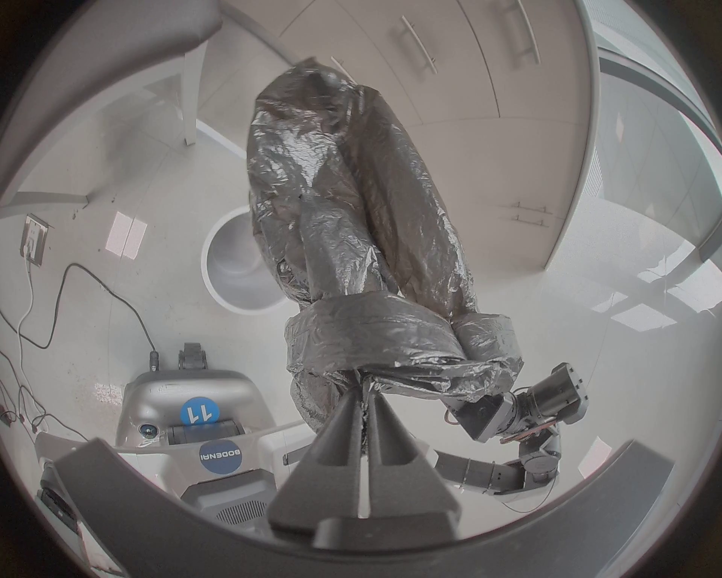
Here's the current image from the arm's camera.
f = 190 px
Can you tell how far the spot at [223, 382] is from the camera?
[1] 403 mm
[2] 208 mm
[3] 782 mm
[1]
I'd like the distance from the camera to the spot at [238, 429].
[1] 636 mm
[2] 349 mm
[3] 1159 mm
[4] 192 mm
[2]
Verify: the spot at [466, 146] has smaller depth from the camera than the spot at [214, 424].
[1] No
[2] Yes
[1]
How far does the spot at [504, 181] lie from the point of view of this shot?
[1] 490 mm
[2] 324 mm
[1]
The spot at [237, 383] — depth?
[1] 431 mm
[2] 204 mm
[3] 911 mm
[1]
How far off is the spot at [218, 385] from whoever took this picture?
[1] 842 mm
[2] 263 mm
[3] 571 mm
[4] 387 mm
[4]
